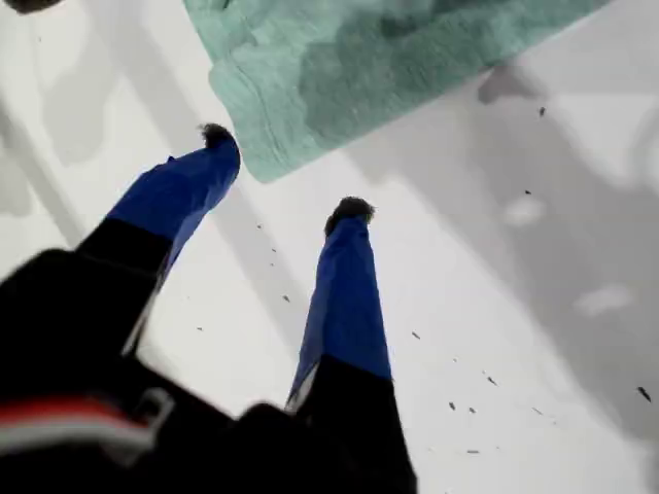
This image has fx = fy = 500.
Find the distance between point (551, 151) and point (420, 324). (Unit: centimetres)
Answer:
9.7 centimetres
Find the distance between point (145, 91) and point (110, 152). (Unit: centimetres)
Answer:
5.4 centimetres
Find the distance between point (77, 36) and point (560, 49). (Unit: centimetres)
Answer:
23.5 centimetres
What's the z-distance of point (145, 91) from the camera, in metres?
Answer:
Maybe 0.257 metres.
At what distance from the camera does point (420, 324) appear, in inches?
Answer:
Its depth is about 9.0 inches.
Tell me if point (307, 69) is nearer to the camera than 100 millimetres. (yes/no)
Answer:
No
